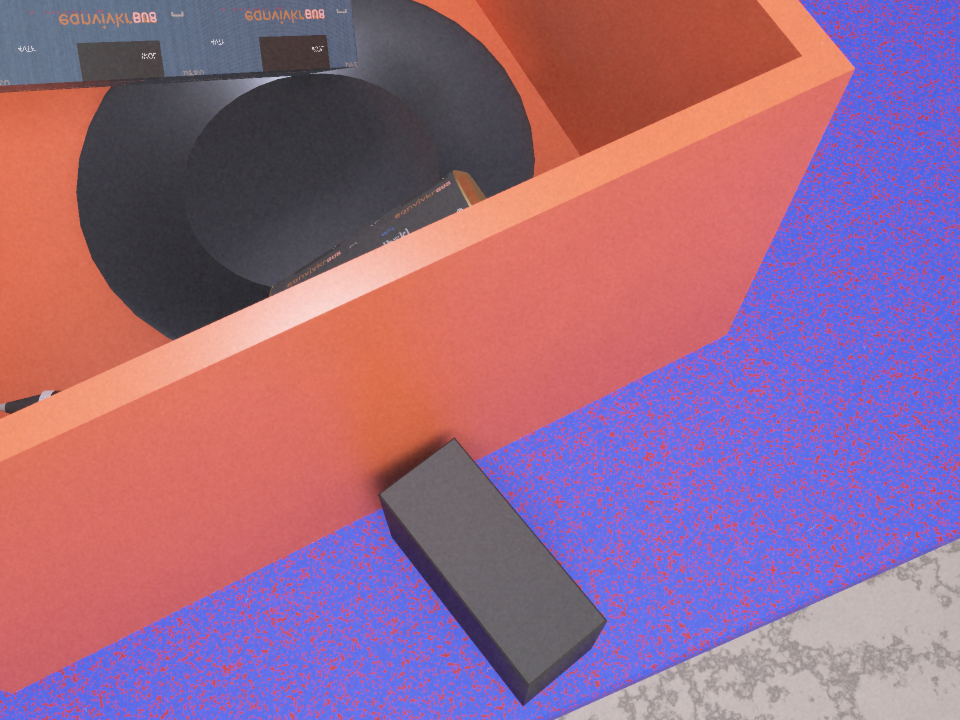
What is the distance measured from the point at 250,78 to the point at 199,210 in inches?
3.67

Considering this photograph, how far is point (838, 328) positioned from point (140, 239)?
1.259ft

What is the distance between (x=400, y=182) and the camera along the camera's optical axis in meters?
0.608

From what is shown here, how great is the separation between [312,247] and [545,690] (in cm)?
26.6

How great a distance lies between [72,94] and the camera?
25.19 inches

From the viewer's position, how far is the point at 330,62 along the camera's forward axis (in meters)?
0.575

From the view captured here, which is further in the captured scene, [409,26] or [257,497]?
[409,26]

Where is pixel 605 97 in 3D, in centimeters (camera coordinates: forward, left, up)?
(55.0, -6.5, 13.6)

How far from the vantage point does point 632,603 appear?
0.518 meters

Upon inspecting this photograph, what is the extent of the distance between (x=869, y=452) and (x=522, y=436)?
7.04 inches

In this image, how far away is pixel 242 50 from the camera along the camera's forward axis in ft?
1.784

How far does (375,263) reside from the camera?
34.4 centimetres

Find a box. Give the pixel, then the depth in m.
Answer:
(490, 570), 0.449 m

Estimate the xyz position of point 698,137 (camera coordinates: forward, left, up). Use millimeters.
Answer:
(363, -75, 76)

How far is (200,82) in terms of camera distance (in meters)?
0.630

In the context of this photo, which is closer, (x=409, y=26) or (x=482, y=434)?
(x=482, y=434)

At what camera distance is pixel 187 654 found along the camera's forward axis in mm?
509

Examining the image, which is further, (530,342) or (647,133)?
(530,342)
